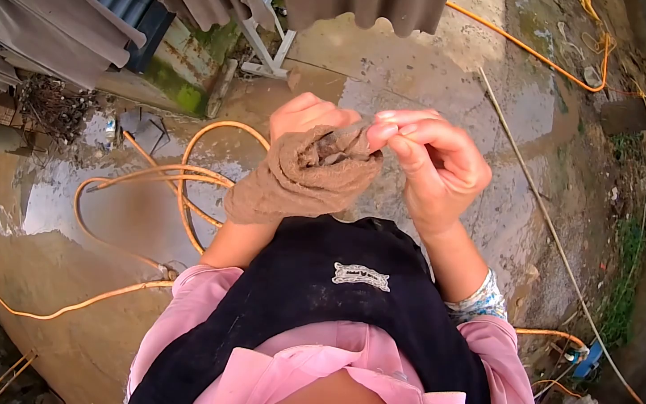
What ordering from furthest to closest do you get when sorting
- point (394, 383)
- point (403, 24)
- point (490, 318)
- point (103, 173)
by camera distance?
1. point (103, 173)
2. point (403, 24)
3. point (490, 318)
4. point (394, 383)

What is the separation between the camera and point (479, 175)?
0.589ft

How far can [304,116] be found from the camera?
22.7 centimetres

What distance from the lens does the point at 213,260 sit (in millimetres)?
341

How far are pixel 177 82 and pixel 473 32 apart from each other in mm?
1768

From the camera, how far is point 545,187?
54.50 inches

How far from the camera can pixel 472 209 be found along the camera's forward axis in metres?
1.390

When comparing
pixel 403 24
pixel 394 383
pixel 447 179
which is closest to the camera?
pixel 394 383

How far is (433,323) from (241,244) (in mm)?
244

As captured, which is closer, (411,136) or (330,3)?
(411,136)

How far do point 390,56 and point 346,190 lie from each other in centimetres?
149.9

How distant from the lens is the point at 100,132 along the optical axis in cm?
136.9

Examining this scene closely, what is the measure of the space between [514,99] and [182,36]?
1.936 m

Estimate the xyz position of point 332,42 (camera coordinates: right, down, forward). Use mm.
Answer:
(66, -910, 1386)

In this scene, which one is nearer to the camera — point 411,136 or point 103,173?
point 411,136

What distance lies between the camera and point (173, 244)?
1.385m

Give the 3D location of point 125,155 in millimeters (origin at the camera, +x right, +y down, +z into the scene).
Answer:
(-1248, -284, 1391)

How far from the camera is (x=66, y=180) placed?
4.424 feet

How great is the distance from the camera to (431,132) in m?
0.164

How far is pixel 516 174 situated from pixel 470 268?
5.061ft

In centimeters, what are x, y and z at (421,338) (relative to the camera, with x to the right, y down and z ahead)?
(8.9, 12.2, 21.3)

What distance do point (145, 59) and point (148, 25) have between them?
5.06 inches

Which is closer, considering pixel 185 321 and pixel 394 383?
pixel 394 383
